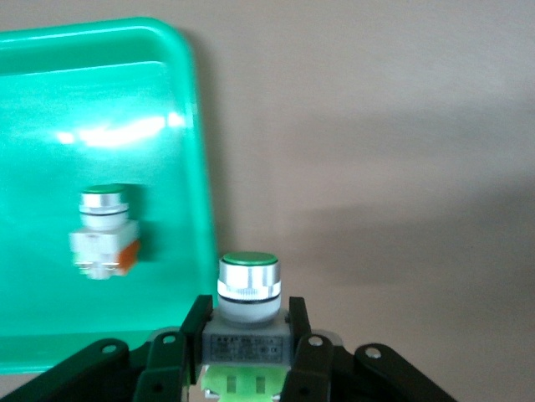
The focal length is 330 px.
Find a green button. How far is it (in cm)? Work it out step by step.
Position in the image: (247, 259)
Endpoints: (222, 258), (277, 258)
Size in pixels = 277 − 222 = 55 px
Physical size ≈ 2.4 cm
Distance = focal length × physical size ÷ size in pixels = 330 × 2.4 ÷ 55 = 14.4 cm
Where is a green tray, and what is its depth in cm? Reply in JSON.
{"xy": [99, 96], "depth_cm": 23.3}
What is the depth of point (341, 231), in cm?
25.1
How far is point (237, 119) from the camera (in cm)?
23.4
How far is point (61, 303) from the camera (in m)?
0.27
